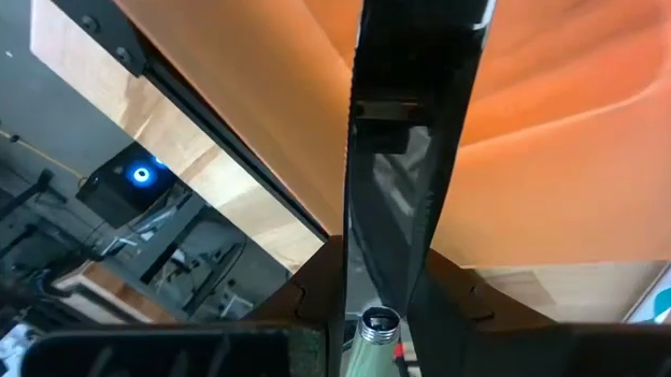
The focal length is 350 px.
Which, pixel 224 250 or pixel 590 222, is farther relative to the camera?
pixel 224 250

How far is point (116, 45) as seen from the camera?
18.1 centimetres

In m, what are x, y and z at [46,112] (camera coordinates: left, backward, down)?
(1.733, -2.105, -0.458)

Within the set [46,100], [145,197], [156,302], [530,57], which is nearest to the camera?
[530,57]

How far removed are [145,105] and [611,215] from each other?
29.2 cm

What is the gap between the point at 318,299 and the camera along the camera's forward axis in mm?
66

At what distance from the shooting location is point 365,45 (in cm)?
6.1

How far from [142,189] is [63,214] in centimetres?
231.4

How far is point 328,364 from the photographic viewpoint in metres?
0.071

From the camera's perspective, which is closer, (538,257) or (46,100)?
(538,257)

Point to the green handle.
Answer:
[365, 353]

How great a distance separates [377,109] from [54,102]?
8.348 feet

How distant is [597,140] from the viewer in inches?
5.47

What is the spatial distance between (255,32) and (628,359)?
13.7 centimetres

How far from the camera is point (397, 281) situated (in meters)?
0.086

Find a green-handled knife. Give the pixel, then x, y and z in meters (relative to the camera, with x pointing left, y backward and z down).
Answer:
[409,164], at (-0.015, -0.069, -0.005)

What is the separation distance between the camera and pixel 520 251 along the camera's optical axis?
20.2 cm

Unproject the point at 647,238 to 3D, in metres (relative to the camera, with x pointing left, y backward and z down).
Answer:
(-0.149, -0.161, 0.024)

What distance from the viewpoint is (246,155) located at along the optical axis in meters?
0.213
